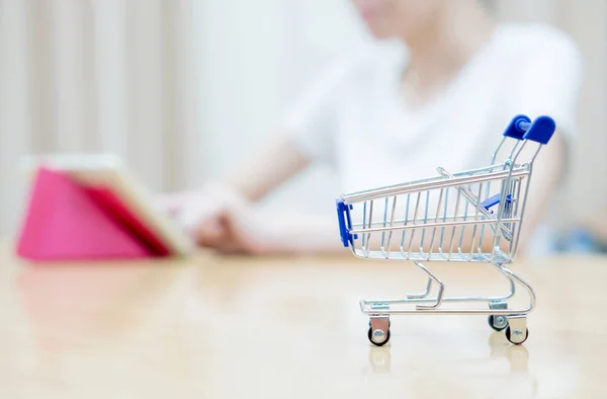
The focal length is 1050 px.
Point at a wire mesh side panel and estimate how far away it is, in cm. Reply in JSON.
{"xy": [441, 220], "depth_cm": 67.4}
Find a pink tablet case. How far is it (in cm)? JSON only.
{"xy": [82, 223], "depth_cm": 114.4}
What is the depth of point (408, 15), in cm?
119.4
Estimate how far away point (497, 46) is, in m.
1.266
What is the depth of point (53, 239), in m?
1.138
